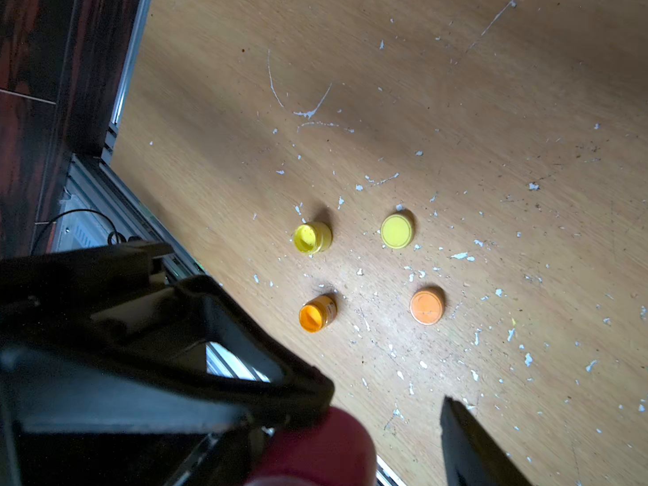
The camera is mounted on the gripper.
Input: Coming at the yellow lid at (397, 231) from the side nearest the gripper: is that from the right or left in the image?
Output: left
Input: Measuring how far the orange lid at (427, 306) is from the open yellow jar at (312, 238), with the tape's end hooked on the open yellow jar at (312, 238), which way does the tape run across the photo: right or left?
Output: right
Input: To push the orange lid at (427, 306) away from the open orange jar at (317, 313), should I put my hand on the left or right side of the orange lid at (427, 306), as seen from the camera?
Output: left
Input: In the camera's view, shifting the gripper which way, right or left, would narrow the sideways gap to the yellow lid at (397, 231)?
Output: right
